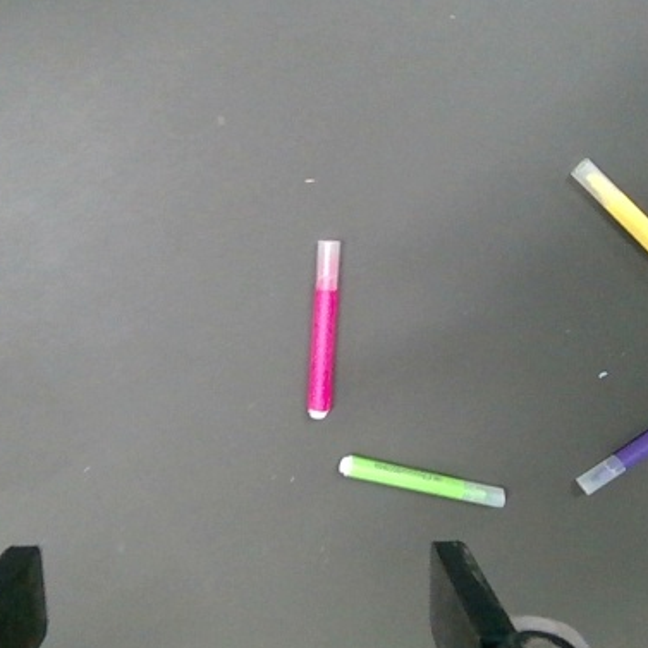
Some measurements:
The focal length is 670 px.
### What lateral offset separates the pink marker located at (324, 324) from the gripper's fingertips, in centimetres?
Right 4.0 centimetres.

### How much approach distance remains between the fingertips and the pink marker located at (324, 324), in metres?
0.332 metres.

